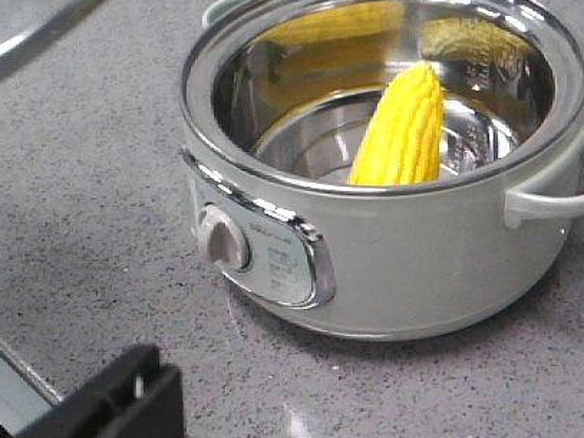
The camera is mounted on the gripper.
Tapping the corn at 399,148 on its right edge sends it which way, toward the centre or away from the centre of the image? toward the centre
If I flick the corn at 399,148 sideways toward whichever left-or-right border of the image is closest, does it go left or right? right
